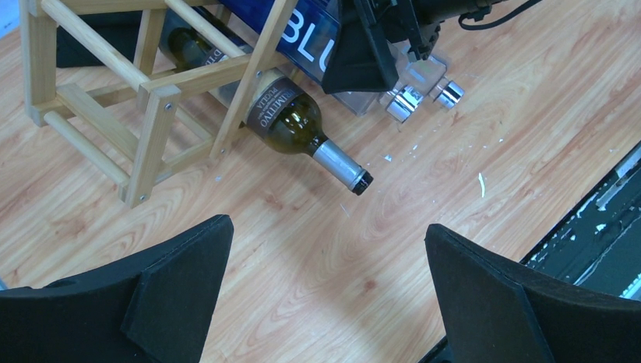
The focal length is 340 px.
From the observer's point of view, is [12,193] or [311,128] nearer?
[311,128]

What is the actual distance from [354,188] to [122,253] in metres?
0.316

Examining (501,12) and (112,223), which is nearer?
(112,223)

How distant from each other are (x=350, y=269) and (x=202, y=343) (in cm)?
33.8

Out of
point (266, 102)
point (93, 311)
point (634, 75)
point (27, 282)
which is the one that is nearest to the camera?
point (93, 311)

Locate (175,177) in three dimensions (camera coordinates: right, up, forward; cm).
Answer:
(-19.4, 0.6, 45.4)

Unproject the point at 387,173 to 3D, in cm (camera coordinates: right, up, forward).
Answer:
(9.2, 1.1, 46.2)

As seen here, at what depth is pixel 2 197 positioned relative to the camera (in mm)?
445

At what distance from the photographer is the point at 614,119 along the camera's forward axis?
479 millimetres

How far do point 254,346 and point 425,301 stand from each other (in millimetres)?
231

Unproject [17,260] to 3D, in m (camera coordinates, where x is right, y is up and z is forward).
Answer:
(-0.389, -0.101, 0.436)

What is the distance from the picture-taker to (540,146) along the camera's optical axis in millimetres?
472

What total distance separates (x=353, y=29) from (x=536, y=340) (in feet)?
0.803

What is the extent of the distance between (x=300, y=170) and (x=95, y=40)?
0.275m

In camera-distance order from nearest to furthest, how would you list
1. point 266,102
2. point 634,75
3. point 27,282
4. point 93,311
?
point 93,311 → point 266,102 → point 27,282 → point 634,75

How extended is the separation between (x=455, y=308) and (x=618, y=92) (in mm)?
575

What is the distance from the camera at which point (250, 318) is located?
434 mm

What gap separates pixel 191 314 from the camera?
0.109 meters

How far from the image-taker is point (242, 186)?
1.494 feet

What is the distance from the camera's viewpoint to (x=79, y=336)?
0.062 metres

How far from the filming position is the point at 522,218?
0.457 m

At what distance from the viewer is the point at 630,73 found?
0.489 metres
